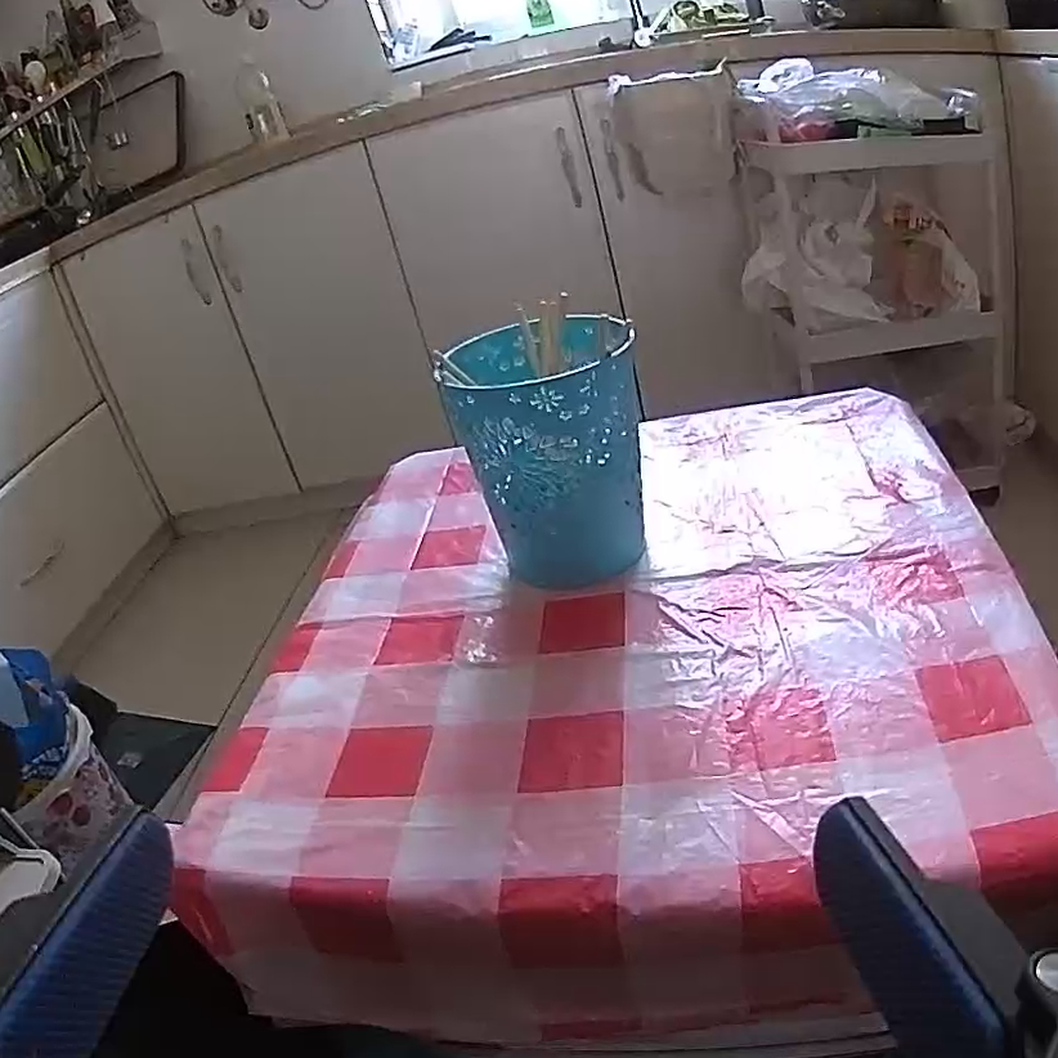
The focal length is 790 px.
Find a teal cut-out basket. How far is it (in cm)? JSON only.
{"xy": [550, 448], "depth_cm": 47.2}
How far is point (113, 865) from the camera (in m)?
0.094
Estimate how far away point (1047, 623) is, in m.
0.903
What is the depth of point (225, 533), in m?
1.757
